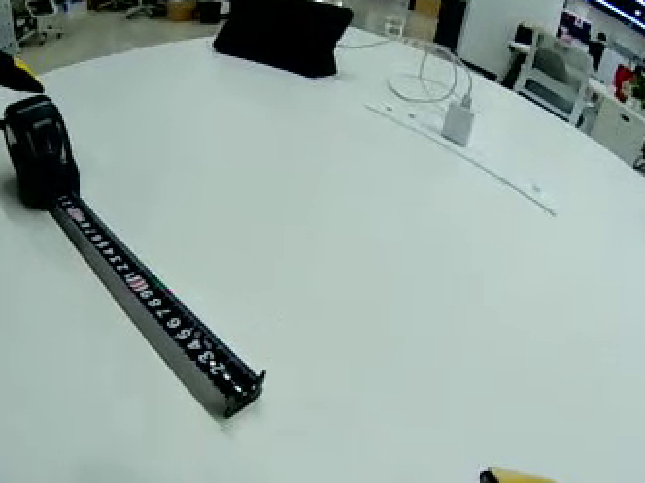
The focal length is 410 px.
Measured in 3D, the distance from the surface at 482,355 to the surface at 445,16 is 617.8 cm.
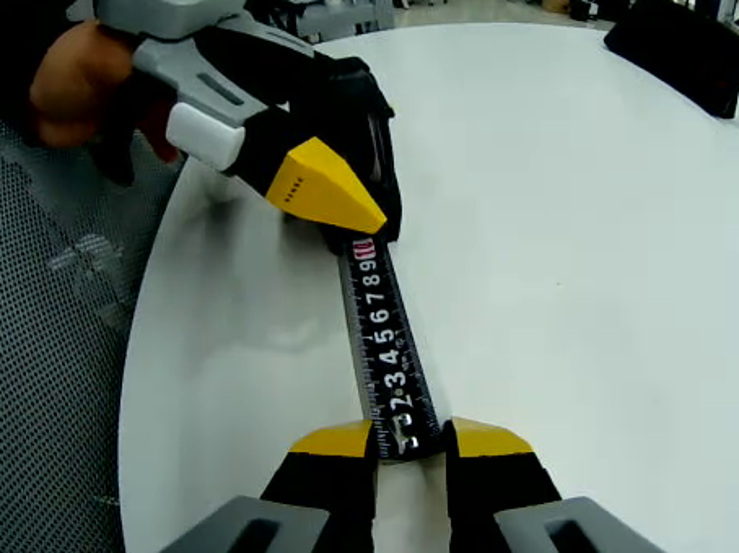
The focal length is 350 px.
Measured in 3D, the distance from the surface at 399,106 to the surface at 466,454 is 27.1 cm.
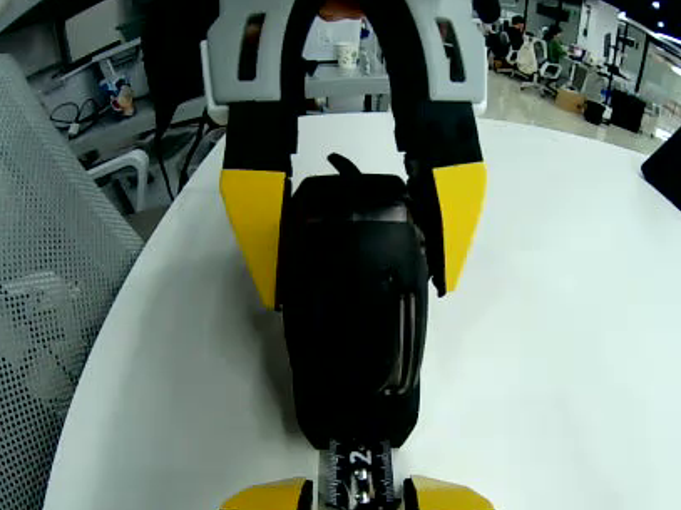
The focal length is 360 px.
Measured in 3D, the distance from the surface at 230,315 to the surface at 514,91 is 471.0 cm.
